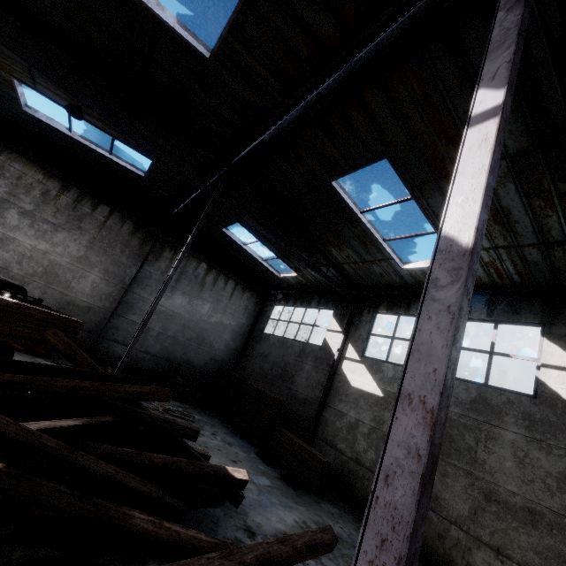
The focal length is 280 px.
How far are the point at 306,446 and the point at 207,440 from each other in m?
3.40

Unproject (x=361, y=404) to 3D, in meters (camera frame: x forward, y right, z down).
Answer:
(10.75, 2.97, 4.62)

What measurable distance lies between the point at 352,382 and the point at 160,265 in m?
11.8

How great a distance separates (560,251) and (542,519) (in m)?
6.10

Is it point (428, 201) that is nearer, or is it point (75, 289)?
point (428, 201)

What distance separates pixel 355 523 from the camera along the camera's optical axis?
796 centimetres

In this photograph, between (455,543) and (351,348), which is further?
(351,348)

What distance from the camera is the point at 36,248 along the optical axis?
42.4ft

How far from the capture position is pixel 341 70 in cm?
561

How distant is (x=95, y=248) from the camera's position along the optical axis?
1424 centimetres

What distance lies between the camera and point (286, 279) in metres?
16.8

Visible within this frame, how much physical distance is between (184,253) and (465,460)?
9861 mm

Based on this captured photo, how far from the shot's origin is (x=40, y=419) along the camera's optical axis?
478 centimetres

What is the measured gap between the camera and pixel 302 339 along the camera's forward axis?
47625 millimetres

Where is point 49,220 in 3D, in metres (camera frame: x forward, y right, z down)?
(13.22, -10.88, -2.91)

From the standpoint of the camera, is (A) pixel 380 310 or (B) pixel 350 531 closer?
(B) pixel 350 531

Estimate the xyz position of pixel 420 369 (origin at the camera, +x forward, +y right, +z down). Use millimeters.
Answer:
(1698, 825, 517)

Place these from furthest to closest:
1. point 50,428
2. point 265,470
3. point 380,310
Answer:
point 380,310 → point 265,470 → point 50,428

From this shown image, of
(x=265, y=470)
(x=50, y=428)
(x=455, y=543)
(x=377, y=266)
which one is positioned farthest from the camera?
(x=377, y=266)

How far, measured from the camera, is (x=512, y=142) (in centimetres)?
536

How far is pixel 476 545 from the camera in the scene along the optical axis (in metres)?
6.80

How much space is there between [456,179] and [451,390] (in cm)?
157

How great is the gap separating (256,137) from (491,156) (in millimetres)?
7370
